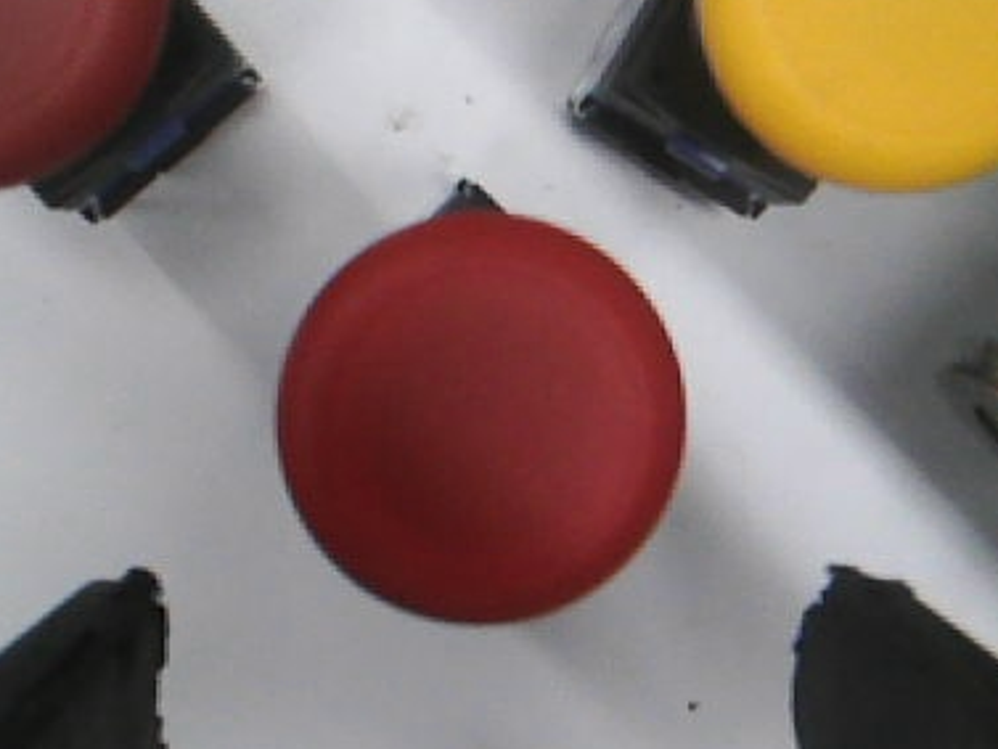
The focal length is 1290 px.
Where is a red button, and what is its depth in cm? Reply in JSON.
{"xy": [483, 414], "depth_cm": 11.8}
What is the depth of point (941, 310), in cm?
19.8
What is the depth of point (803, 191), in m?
0.16
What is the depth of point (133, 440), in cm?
19.1
